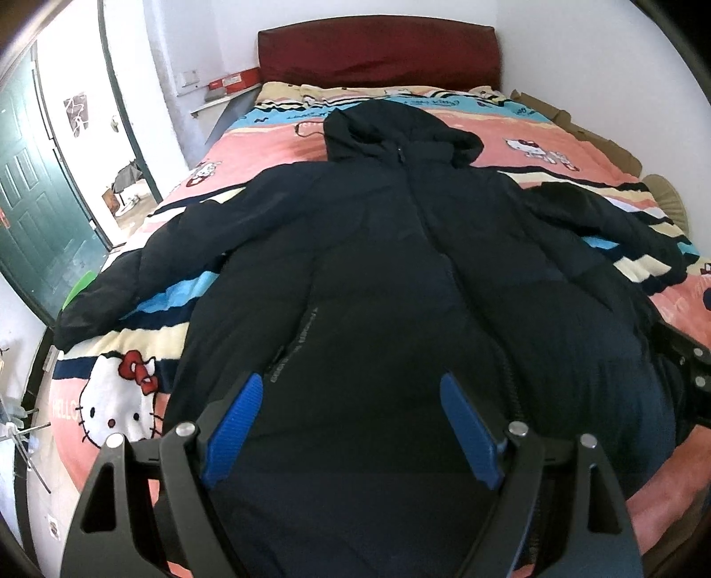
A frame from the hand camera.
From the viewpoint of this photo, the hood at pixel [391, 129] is 0.53 metres away.
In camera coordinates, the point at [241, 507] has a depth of 0.12 metres.
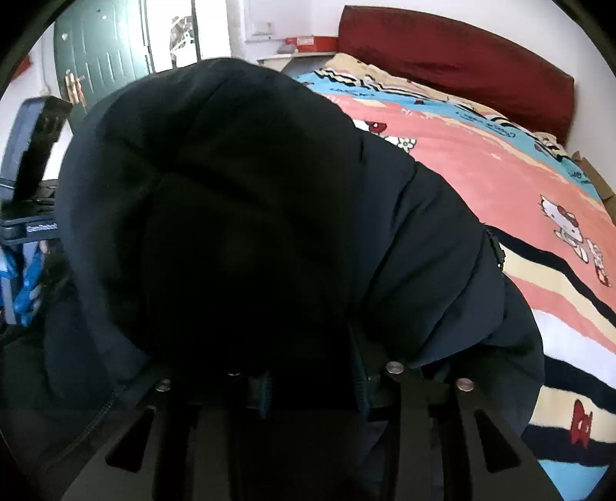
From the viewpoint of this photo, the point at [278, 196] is 0.09 metres away.
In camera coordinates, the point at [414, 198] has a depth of 0.11 metres.
